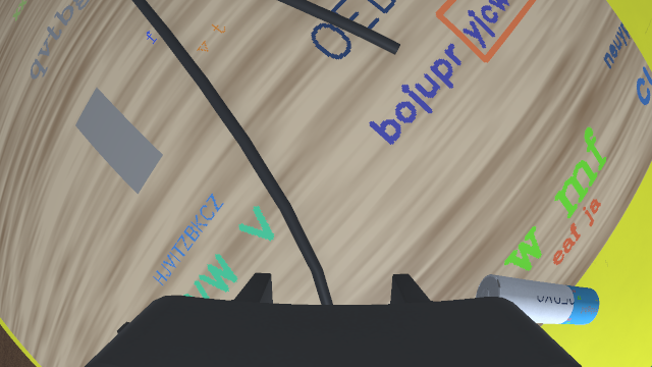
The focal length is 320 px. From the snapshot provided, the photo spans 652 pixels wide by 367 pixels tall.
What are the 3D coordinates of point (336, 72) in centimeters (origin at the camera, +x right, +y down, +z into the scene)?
(0.4, -3.9, 11.0)

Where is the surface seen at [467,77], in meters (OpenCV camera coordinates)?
(0.053, -0.040, 0.109)

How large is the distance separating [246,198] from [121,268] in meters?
0.071

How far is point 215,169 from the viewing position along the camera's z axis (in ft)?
0.377

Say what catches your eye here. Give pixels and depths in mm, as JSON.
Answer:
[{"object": "battery", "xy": [544, 299], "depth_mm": 104}]

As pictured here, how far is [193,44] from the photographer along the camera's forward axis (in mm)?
108

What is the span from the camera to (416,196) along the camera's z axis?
11.5cm

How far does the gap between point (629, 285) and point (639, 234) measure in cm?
3.2

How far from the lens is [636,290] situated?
123mm

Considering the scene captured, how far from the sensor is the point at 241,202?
116 mm

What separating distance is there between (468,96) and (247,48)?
0.276 ft

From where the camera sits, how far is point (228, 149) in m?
0.114

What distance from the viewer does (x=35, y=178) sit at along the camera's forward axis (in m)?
0.116

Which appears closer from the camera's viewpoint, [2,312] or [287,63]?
[287,63]

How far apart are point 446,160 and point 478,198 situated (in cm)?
2.0

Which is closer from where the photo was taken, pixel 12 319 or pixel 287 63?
pixel 287 63

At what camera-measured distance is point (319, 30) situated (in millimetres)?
108
